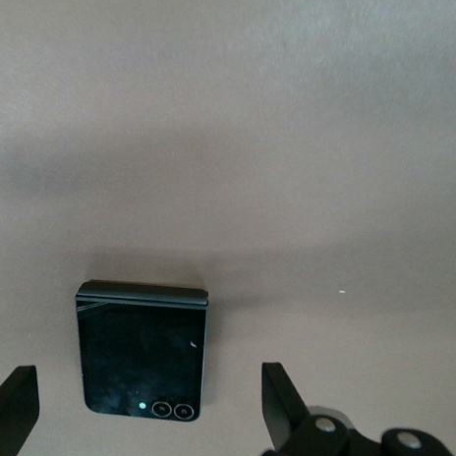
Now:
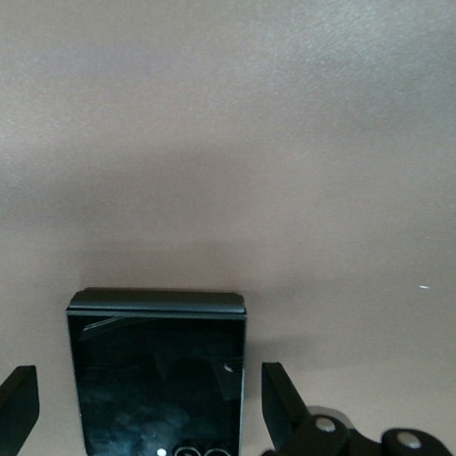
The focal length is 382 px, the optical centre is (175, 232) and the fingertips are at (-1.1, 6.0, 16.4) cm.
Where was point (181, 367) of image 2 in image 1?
[159, 342]
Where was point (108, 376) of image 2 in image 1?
[104, 347]
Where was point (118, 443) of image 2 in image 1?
[110, 397]
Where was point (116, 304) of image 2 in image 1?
[113, 293]
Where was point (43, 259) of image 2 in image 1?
[58, 257]
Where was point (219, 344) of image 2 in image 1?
[187, 327]
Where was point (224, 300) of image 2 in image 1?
[193, 294]
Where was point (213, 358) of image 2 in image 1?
[183, 336]
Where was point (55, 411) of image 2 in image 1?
[62, 372]
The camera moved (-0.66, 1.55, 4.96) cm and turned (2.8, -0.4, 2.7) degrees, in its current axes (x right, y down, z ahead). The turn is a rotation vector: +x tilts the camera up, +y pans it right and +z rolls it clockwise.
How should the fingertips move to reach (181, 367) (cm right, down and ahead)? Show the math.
Match in image 1: (159, 342)
Lens distortion: small
With the camera's turn undone = (159, 342) rotated by (-2.8, 0.4, -2.7) degrees = (167, 363)
Shift in x = 167 - 181 = -14 px
Pixels from centre = 167 - 175 = -8 px
Depth = (focal length · move right - pixels from centre · move ahead) / shift = (382 · (-0.66) - (-8) · 4.96) / (-14) = (-252.12 - (-39.68)) / (-14) = -212.44 / (-14) = 15.2 cm
Right of the camera = (x - centre x) · depth / focal length = (181 - 175) · 15.2 / 382 = 0.2 cm
Down from the camera = (y - centre y) · depth / focal length = (367 - 232) · 15.2 / 382 = 5.4 cm
From the fingertips = (right, down, depth) - fingertips = (0.2, 5.4, 15.2) - (-1.1, 6.0, 16.4) = (1.3, -0.6, -1.2) cm
Between the fingers? yes
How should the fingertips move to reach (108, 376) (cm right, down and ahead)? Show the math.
Match in image 1: (104, 347)
Lens distortion: small
With the camera's turn undone = (104, 347) rotated by (-2.8, 0.4, -2.7) degrees = (112, 371)
Shift in y = 371 - 376 = -5 px, too small to triangulate
Depth ≈ 15.5 cm
Right of the camera = (x - centre x) · depth / focal length = (108 - 175) · 15.5 / 382 = -2.7 cm
Down from the camera = (y - centre y) · depth / focal length = (376 - 232) · 15.5 / 382 = 5.8 cm
From the fingertips = (right, down, depth) - fingertips = (-2.7, 5.8, 15.5) - (-1.1, 6.0, 16.4) = (-1.6, -0.2, -0.9) cm
Between the fingers? yes
